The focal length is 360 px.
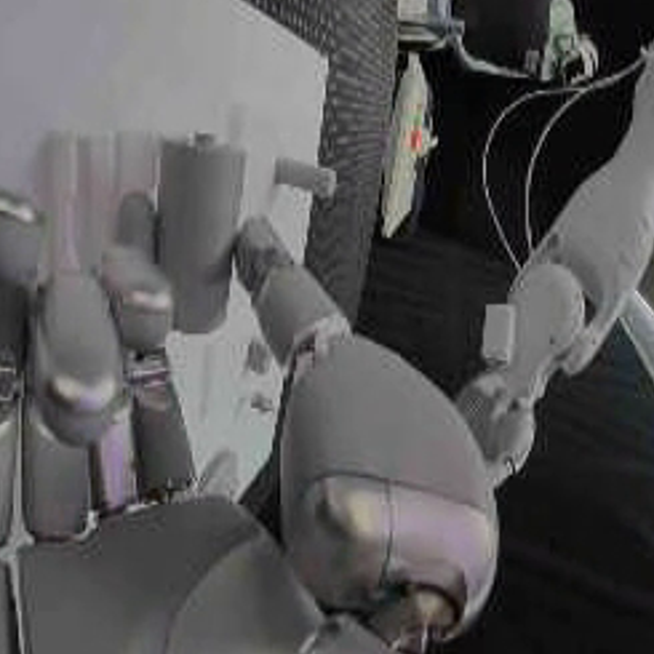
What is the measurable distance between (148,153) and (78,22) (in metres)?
0.054

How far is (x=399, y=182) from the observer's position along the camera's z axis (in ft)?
5.275

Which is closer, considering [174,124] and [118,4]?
[118,4]

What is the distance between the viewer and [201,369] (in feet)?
0.713

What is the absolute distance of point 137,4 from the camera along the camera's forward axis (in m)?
0.100

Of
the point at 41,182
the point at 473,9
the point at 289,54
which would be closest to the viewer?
the point at 41,182

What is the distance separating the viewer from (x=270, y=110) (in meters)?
0.217

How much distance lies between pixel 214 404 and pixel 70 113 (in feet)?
0.629

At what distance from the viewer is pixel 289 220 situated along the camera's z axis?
11.52 inches

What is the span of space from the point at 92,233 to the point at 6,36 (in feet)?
0.217

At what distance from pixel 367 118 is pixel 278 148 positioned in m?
0.291

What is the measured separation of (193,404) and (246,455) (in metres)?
0.153

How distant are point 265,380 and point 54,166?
0.263m

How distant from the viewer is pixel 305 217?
33.4 centimetres

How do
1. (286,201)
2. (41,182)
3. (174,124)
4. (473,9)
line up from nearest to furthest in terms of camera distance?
(41,182), (174,124), (286,201), (473,9)

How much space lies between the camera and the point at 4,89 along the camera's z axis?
6.4 cm

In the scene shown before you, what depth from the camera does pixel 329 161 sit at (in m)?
0.368

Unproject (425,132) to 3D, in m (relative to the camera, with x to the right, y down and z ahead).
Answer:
(0.554, -0.781, 1.784)

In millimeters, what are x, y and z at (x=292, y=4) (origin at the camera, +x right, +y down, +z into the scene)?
(-12, -187, 221)

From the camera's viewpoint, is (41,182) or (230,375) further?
(230,375)

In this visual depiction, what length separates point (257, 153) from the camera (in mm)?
207

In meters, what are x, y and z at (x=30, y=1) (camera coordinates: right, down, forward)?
(-0.082, -0.081, 0.062)

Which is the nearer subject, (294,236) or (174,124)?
(174,124)
